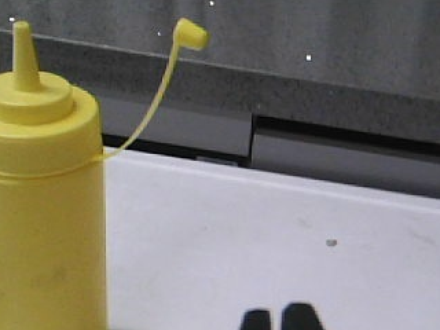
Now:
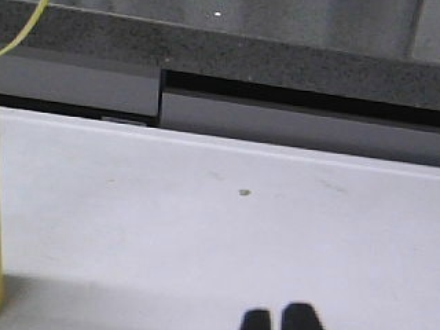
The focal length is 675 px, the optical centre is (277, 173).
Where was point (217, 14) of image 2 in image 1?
[308, 57]
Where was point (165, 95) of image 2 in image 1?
[257, 137]
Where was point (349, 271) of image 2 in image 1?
out of view
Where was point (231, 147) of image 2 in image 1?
[319, 189]
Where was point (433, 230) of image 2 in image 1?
out of view
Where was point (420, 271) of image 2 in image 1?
out of view
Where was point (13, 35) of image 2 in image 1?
[115, 82]
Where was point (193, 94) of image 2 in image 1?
[283, 135]
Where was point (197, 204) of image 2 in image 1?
[286, 254]
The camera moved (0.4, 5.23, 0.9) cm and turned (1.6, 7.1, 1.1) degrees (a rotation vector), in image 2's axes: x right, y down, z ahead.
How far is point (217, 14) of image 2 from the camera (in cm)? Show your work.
In image 1: (308, 57)
Lens distortion: small
Corrected for the turn = (308, 57) rotated by (-1.6, -7.1, -1.1) degrees = (222, 76)
Shift in y = 76 - 14 = 62 px
Pixels from centre = 76 - 173 = -97 px
Depth = (focal length × move down - pixels from centre × move ahead) / shift = (675 × 5.23 - (-97) × 0.9) / 62 = (3530.25 - (-87.3)) / 62 = 3617.55 / 62 = 58.3 cm
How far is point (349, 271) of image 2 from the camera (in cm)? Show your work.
In image 1: out of view, so can't triangulate
Depth ≈ 44.3 cm
